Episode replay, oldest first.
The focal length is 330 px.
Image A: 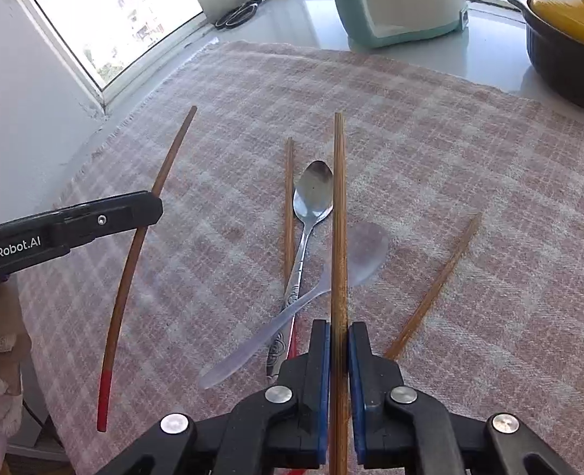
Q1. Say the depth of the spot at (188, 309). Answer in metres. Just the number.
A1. 0.250

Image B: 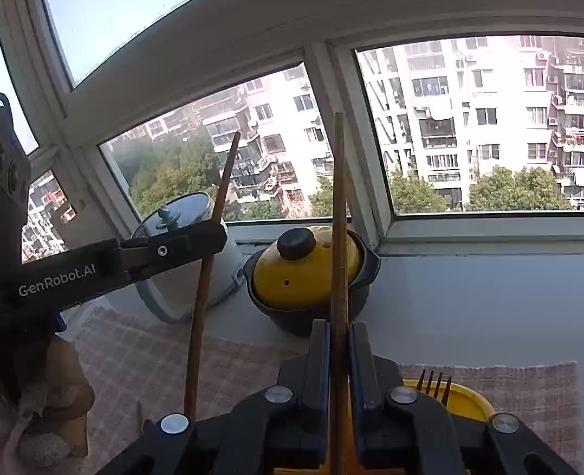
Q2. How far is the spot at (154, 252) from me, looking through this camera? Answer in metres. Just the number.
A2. 0.145

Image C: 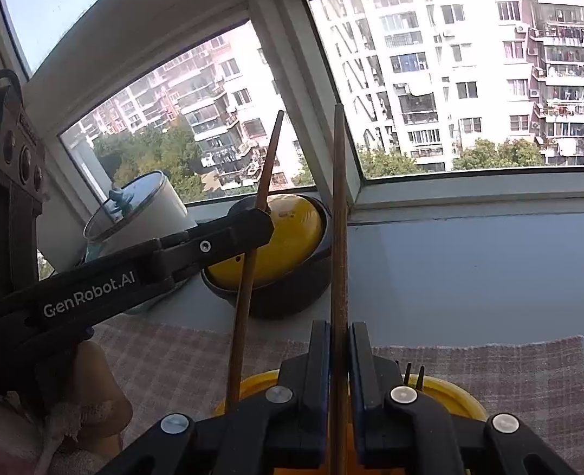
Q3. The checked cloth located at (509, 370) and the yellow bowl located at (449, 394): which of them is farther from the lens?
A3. checked cloth

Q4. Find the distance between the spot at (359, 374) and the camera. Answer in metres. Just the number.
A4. 0.086

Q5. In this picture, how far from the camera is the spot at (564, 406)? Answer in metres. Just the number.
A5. 0.180

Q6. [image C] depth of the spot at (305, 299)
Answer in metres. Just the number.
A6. 0.371

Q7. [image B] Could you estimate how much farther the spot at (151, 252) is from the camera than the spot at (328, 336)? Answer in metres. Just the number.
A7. 0.034

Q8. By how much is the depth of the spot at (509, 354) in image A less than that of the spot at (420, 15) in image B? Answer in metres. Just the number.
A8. 0.133

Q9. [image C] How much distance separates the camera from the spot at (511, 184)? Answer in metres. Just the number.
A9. 0.382

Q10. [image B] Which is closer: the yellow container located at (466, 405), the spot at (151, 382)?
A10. yellow container located at (466, 405)

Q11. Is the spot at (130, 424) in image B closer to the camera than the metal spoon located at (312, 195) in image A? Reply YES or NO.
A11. NO

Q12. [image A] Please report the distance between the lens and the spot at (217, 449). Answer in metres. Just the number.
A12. 0.065

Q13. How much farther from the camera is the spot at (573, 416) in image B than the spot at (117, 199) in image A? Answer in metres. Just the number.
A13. 0.040

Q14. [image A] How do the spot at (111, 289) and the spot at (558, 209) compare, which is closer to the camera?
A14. spot at (558, 209)

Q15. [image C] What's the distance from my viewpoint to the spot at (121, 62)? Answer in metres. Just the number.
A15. 0.415

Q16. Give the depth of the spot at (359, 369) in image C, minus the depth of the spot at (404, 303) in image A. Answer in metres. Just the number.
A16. -0.105

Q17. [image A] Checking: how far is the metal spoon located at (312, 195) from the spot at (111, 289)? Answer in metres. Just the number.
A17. 0.217

